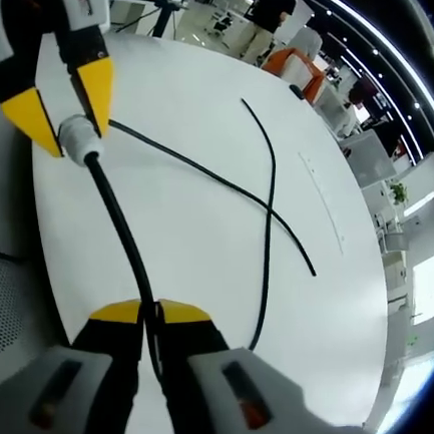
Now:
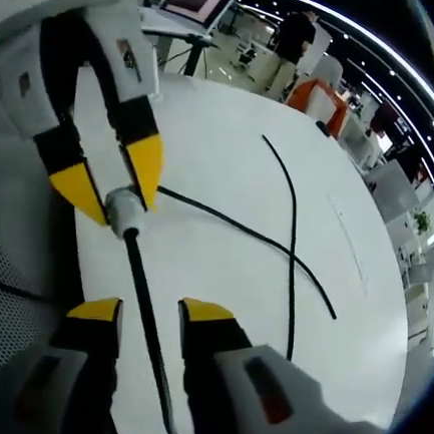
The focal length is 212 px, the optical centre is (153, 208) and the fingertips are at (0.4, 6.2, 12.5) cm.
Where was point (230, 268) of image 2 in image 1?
[200, 216]
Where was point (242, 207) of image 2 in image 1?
[215, 156]
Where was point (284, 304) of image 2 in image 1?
[258, 259]
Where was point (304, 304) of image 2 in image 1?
[281, 259]
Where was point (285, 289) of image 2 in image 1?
[260, 242]
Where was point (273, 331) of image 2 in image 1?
[247, 286]
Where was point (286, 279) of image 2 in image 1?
[261, 233]
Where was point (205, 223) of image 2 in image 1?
[173, 168]
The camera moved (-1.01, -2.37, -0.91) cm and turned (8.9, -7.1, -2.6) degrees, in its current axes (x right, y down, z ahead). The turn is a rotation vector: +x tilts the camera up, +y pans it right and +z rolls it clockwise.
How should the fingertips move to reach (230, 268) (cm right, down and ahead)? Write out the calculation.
Match in image 1: (200, 216)
Lens distortion: too large to triangulate
Depth by eye ≈ 24.1 cm
Right of the camera ≈ 9.4 cm
Down from the camera ≈ 7.4 cm
From the fingertips = (right, down, depth) − fingertips = (9.4, 7.4, 24.1) − (0.4, 6.2, 12.5) = (9.0, 1.2, 11.6) cm
Between the fingers? no
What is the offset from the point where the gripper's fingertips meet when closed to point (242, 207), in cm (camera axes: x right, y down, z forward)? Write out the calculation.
Match in image 1: (215, 156)
Lens distortion: too large to triangulate
Depth by eye ≈ 30.0 cm
Right of the camera ≈ 13.3 cm
Down from the camera ≈ 0.0 cm
From the fingertips = (right, down, depth) − fingertips = (13.3, 0.0, 30.0) − (0.4, 6.2, 12.5) = (12.9, -6.2, 17.5) cm
Between the fingers? no
